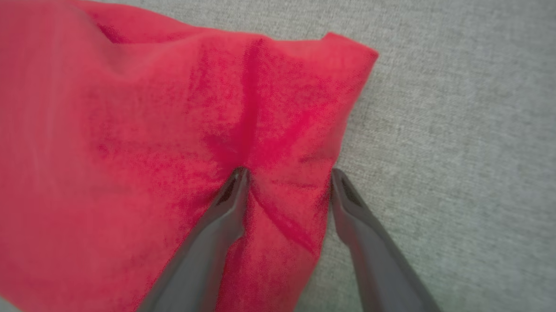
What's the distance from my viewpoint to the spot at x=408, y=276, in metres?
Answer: About 0.060 m.
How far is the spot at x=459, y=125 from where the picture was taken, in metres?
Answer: About 0.095 m.
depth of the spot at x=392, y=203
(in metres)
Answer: About 0.094 m.
